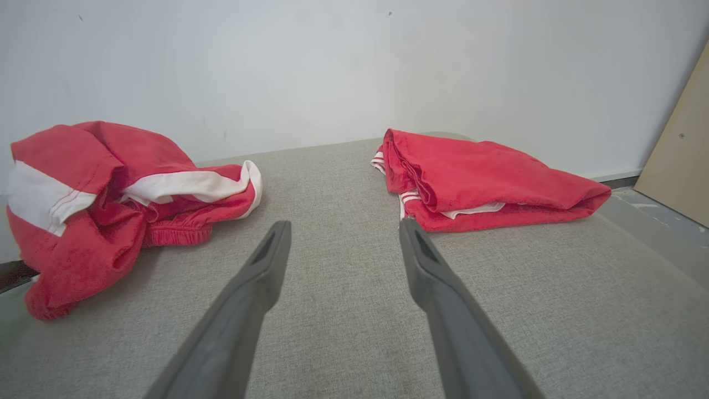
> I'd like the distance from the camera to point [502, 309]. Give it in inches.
7.8 inches
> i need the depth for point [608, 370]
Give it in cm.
16.5 centimeters
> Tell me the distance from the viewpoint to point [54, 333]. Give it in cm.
19.0 centimeters
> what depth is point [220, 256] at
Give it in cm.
24.2 centimeters
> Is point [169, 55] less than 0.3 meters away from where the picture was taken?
no
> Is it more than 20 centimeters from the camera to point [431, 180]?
yes
